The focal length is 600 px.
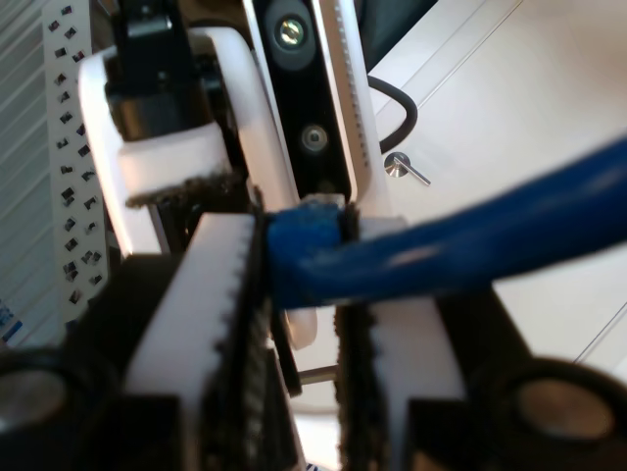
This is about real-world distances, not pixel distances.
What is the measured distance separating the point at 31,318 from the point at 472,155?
2509 mm

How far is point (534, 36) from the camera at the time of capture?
1.43 meters

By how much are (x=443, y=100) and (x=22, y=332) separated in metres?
2.53

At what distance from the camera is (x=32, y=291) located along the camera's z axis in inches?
120.02

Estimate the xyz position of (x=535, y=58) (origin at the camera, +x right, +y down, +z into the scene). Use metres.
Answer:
(0.506, -0.411, 1.416)

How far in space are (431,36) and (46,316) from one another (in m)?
2.43

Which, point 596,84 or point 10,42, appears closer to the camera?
point 596,84

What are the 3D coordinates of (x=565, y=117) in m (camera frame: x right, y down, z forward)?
(0.563, -0.266, 1.381)

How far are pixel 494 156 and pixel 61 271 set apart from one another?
2.38 m

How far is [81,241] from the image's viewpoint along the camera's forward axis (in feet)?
9.92

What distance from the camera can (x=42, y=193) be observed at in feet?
10.25

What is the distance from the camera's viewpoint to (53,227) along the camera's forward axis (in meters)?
3.07

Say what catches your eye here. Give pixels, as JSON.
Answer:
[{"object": "cable", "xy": [441, 245]}]

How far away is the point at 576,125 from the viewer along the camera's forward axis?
137.4 centimetres

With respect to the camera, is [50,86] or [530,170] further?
[50,86]

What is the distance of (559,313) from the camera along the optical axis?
132.2cm

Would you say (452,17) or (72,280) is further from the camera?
(72,280)

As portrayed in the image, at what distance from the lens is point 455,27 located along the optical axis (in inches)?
57.48
